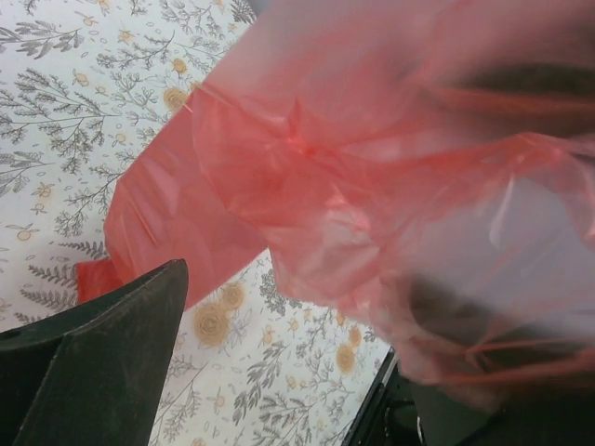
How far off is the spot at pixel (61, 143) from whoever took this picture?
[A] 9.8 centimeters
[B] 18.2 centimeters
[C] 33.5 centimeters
[C]

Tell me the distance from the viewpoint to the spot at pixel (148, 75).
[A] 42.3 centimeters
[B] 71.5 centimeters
[A]

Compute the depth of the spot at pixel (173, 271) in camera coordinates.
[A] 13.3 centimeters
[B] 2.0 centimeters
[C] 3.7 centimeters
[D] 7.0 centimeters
[A]

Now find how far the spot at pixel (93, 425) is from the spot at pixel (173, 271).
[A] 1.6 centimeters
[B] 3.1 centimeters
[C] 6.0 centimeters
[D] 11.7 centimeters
[C]

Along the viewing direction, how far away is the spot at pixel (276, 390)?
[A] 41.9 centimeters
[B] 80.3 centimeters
[A]

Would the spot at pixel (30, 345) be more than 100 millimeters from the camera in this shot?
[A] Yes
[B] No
[B]

